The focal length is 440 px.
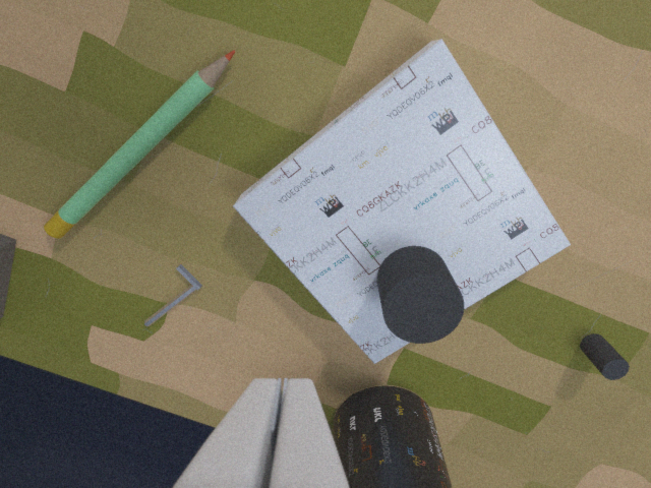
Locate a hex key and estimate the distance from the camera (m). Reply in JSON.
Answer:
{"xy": [178, 298], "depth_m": 0.257}

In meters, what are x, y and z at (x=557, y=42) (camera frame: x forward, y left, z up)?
(0.204, -0.108, 0.094)

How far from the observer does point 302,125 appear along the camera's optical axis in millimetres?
221

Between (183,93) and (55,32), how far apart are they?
0.222 ft

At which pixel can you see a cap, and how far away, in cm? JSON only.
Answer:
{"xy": [418, 295], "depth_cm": 19.5}

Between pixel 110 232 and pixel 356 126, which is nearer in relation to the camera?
pixel 356 126

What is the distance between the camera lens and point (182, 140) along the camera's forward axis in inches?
8.89

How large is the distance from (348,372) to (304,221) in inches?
4.56

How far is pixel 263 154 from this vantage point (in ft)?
0.746

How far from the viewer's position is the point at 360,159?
0.668ft

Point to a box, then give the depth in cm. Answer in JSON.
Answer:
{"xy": [402, 196], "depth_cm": 21.0}

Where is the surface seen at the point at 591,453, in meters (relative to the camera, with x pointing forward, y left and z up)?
(0.301, -0.183, -0.144)

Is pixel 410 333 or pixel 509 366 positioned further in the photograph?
pixel 509 366

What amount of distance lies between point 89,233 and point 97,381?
10.6cm

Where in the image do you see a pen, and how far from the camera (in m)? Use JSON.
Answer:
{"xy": [137, 146], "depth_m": 0.217}

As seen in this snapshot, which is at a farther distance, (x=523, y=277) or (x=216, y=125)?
(x=523, y=277)

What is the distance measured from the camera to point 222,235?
245 millimetres

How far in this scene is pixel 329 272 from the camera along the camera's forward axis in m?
0.227

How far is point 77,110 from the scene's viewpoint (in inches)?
8.70

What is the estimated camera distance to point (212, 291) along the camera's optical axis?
25.9 cm

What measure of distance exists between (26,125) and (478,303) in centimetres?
26.4
